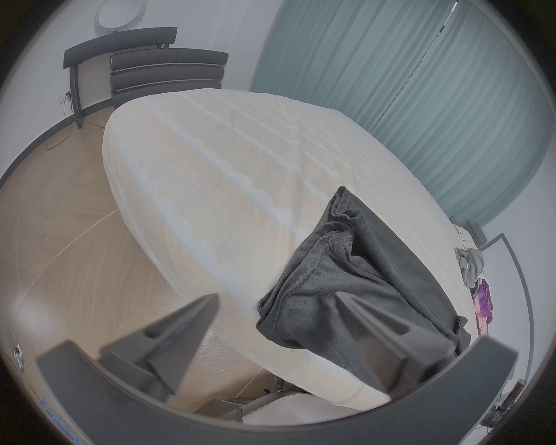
Checking: how far is point <332, 126> from my camera right now?
=> Roughly 480 mm
Pick the farther one: point <319, 179> or point <365, 96>.
=> Point <365, 96>
Work out how far point <250, 182> is from the camera's viewpoint.
=> Roughly 159 mm
I want to know how far point <221, 237> is from the camera.
=> Roughly 118 mm
Camera distance of point <325, 242>?
=> Roughly 144 mm
